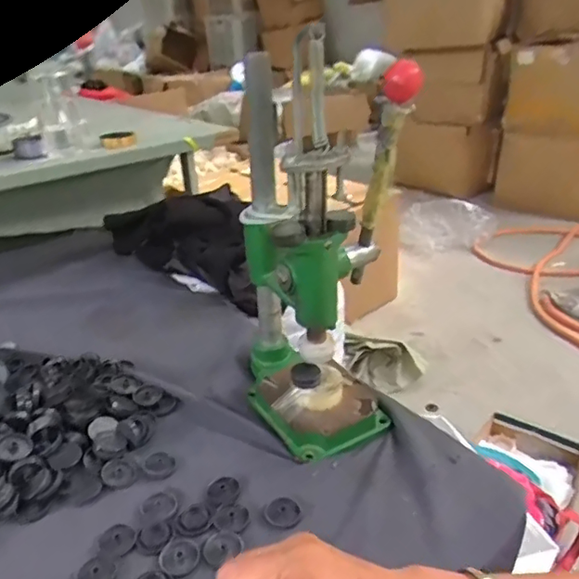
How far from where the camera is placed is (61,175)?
40.80 inches

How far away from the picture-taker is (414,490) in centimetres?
54.3

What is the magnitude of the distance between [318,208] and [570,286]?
5.706ft

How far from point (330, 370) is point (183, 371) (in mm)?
201

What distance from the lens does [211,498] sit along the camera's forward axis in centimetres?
53.8

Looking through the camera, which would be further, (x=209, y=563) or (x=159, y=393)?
(x=159, y=393)

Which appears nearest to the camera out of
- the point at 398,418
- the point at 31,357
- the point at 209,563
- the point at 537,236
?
the point at 209,563

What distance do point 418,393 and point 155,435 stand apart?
952 millimetres

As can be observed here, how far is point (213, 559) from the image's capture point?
479 millimetres

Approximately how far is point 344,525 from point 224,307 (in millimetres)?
438

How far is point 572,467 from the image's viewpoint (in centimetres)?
111.1

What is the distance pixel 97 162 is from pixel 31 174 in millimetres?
118

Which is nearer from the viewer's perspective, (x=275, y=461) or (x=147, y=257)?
(x=275, y=461)

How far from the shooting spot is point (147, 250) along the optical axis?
40.15 inches

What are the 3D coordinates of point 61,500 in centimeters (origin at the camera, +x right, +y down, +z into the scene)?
(-22.1, 20.5, 54.2)

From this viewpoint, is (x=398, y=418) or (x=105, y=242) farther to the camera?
(x=105, y=242)

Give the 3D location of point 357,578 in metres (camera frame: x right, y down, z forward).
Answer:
(0.036, 0.152, 0.295)

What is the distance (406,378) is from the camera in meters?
1.44

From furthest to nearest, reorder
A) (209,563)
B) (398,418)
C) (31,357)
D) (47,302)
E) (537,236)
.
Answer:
1. (537,236)
2. (47,302)
3. (31,357)
4. (398,418)
5. (209,563)

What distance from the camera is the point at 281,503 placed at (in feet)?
1.72

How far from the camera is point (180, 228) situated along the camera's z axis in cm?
97.4

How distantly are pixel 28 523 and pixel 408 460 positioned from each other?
0.38 m

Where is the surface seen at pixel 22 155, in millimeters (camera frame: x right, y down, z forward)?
(-487, -245, 1020)
